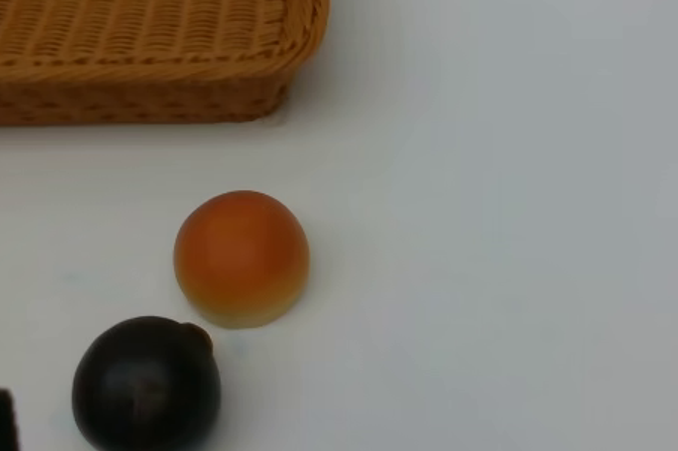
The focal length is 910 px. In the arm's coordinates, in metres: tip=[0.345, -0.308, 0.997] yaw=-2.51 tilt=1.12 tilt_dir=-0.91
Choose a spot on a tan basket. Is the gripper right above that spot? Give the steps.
Tan basket: pixel (81, 86)
Where the gripper would land: below the image
Error right in the image ≈ -0.143 m
Error up in the image ≈ 0.323 m
Image right, in the arm's axes = (cos(yaw), sin(yaw)) = (cos(-2.51), sin(-2.51)) = (-0.807, -0.590)
Image up, in the arm's axes = (-sin(yaw), cos(yaw)) = (0.590, -0.807)
Move = error right * image right + error up * image up = -0.143 * (-0.807, -0.590) + 0.323 * (0.590, -0.807) = (0.306, -0.176) m
Target = tip + move = (0.345, -0.308) + (0.306, -0.176) = (0.651, -0.484) m
Distance to move = sqrt(0.306^2 + (-0.176)^2) = 0.353 m
Lined up (within 0.02 m)? 0.353 >= 0.02, so no
